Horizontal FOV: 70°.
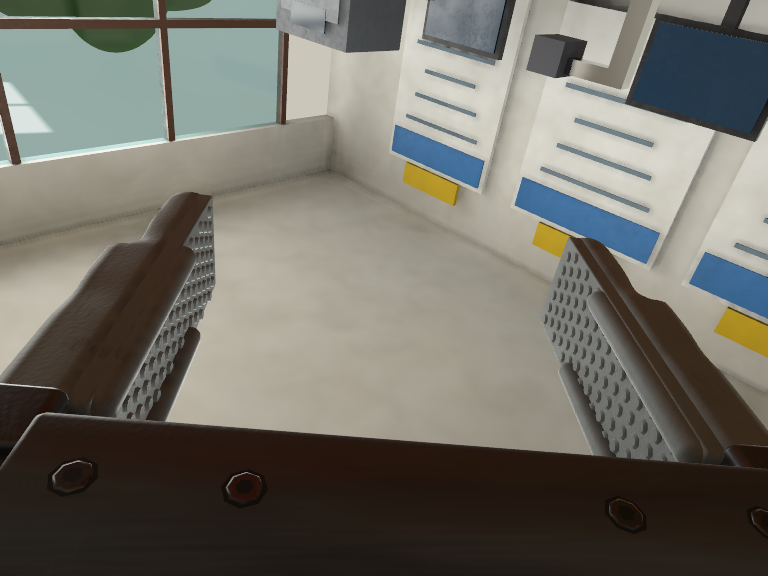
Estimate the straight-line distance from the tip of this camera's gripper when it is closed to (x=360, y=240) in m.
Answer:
4.662

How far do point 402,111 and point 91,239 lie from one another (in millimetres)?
2844

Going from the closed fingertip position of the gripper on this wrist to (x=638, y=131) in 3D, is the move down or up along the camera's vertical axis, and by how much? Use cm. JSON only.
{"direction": "up", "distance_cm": 104.9}

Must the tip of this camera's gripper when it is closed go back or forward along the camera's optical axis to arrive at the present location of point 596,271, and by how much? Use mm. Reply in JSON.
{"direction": "back", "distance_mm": 19}

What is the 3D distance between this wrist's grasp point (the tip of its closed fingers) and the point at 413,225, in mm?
5073

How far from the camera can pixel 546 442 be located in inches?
121.54

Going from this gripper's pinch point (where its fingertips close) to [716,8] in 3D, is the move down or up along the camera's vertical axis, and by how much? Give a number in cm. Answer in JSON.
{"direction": "up", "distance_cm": 165.1}

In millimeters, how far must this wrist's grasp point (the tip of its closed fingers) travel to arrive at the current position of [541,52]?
3155

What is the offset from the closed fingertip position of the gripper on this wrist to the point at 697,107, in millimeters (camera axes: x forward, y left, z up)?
(2426, -1472, 840)

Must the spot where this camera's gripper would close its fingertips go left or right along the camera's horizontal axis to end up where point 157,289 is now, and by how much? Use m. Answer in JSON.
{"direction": "left", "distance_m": 0.044}

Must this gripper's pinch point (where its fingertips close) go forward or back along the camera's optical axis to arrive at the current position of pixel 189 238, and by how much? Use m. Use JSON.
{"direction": "back", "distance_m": 0.030}

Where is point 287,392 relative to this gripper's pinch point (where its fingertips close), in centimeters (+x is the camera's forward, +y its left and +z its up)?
(298.8, 55.3, -60.6)

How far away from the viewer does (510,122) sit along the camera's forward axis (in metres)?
4.411

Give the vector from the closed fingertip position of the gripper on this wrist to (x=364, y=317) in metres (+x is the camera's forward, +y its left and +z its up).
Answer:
(3.696, 0.138, -0.215)

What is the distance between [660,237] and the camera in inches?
150.64

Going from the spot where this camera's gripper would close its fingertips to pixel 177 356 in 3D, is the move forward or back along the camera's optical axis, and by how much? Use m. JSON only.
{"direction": "back", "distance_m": 0.032}

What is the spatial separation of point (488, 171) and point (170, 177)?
272.7cm

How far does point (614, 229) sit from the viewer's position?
401.7 centimetres

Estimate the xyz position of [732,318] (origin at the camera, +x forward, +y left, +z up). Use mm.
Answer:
(3654, -2320, -203)

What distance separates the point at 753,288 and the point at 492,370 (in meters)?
1.748
